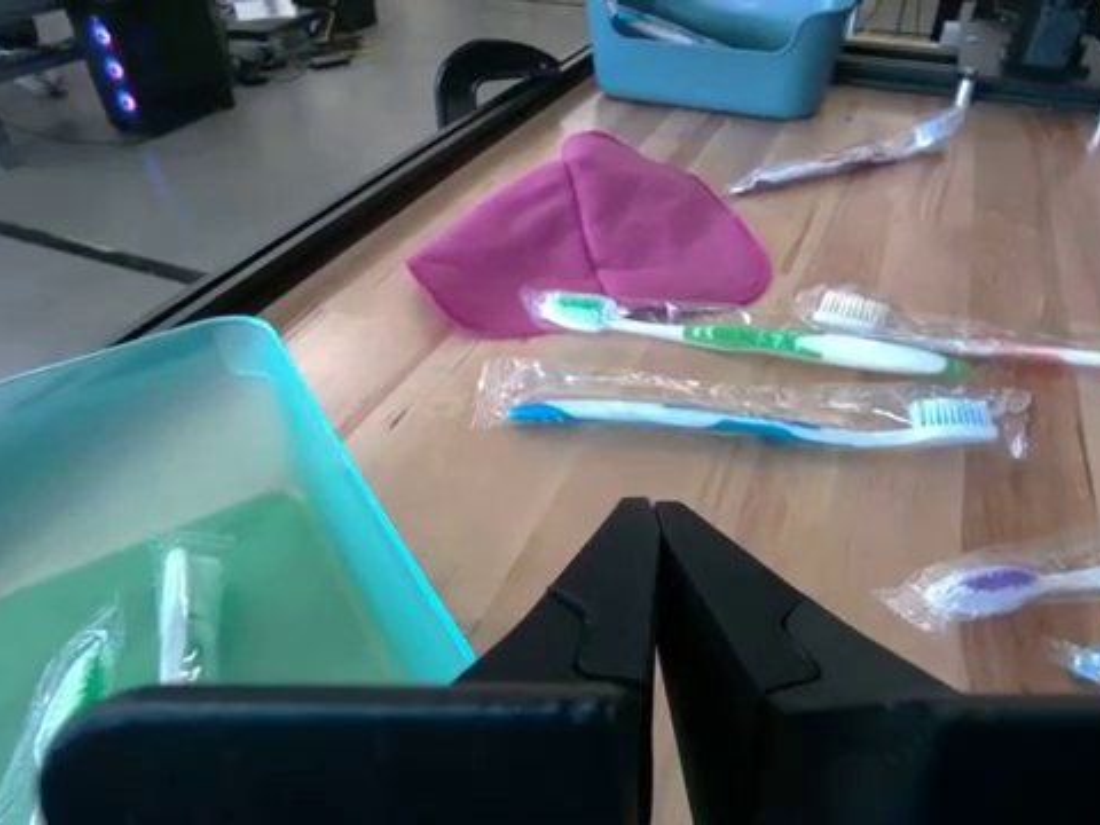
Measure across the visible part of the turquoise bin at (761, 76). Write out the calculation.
Real size ≈ 18.5 cm
Edges: (594, 59), (835, 59)
Apparent size = 835 − 594 = 241 px
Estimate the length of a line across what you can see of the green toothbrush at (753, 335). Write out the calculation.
Real size ≈ 19.2 cm
Edges: (534, 305), (965, 365)
Apparent size = √((965 − 534)² + (365 − 305)²) = 435 px
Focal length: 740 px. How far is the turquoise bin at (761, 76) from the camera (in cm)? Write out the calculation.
Depth = focal length × real size / apparent size = 740 × 18.5 / 241 = 56.8 cm
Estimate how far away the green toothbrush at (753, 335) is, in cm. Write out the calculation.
Depth = focal length × real size / apparent size = 740 × 19.2 / 435 = 32.7 cm
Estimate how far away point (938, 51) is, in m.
0.66
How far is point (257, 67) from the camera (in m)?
3.87
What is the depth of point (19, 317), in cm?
210.9
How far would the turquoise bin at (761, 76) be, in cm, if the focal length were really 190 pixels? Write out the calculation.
Depth = focal length × real size / apparent size = 190 × 18.5 / 241 = 14.6 cm
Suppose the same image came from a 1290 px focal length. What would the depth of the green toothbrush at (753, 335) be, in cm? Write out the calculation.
Depth = focal length × real size / apparent size = 1290 × 19.2 / 435 = 56.9 cm
